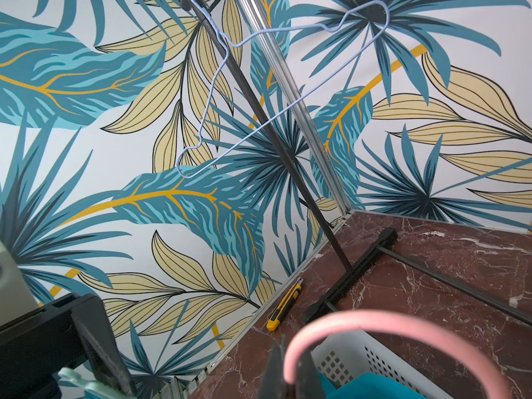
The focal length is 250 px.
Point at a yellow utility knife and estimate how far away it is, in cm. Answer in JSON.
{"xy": [285, 305], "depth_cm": 65.1}
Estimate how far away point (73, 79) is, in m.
0.495
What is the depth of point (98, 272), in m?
0.559
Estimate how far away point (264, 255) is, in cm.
78.2
